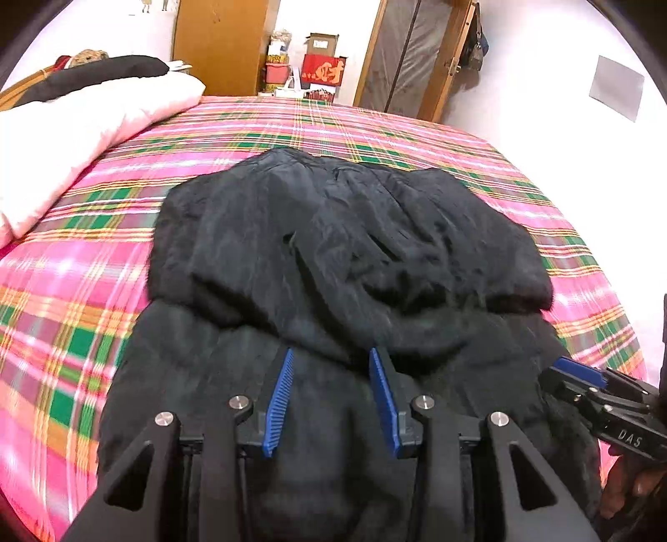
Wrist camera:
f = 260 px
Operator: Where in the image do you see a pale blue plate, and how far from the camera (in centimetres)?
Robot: no pale blue plate in this image
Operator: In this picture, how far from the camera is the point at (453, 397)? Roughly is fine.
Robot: approx. 17 centimetres
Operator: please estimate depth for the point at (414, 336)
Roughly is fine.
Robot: approx. 18 centimetres
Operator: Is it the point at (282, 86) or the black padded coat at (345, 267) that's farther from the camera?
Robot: the point at (282, 86)
